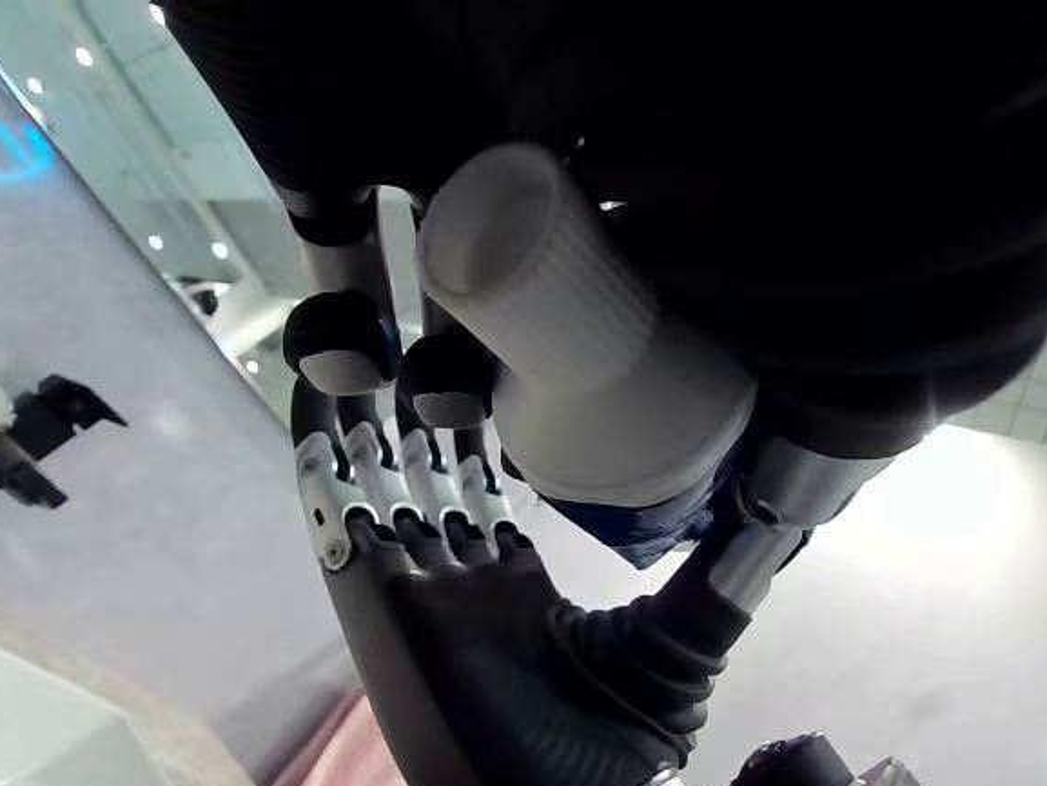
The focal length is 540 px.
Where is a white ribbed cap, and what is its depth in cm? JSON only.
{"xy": [518, 253], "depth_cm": 6.0}
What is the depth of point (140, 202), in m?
0.491
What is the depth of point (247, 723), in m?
0.689
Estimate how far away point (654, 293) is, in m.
0.068
